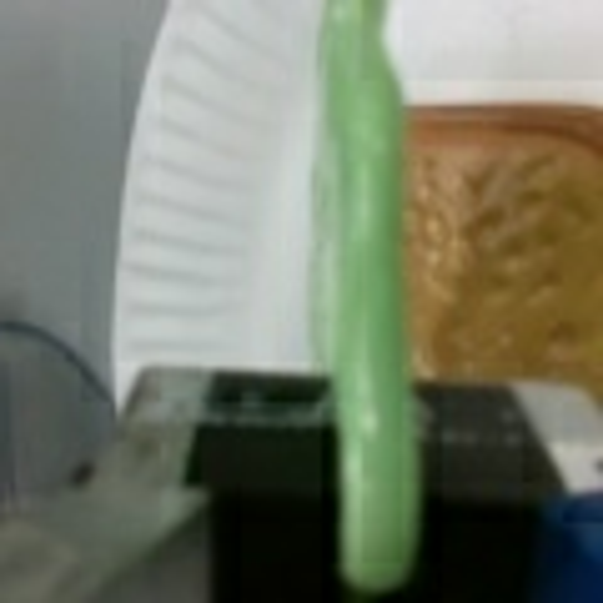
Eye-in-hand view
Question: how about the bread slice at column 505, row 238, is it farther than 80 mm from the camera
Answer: yes

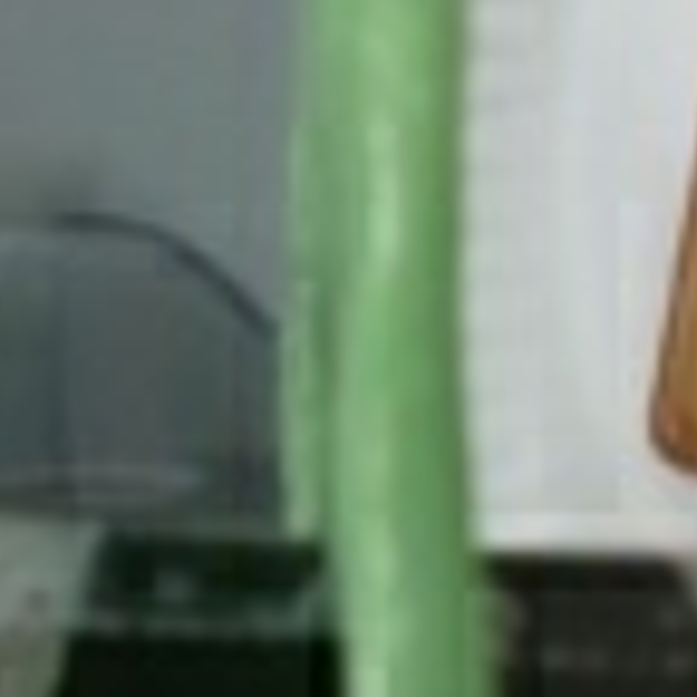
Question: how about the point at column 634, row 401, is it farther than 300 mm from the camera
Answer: no

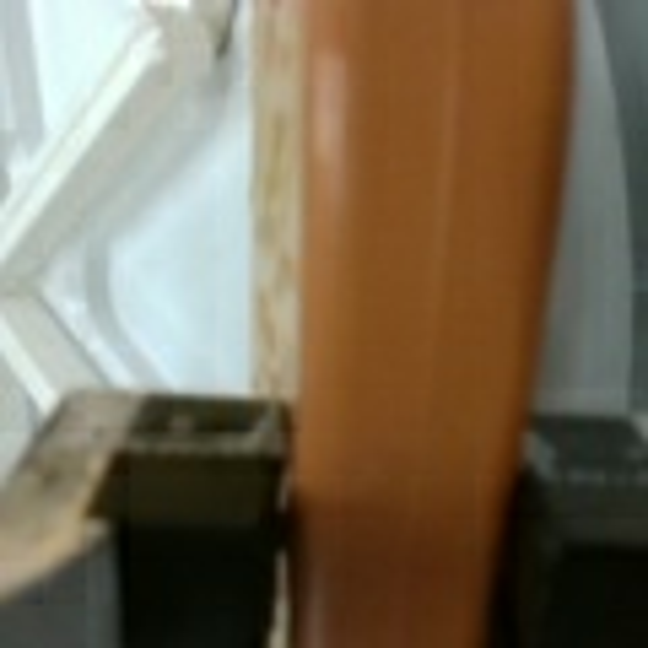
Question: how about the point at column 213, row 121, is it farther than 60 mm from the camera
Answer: yes

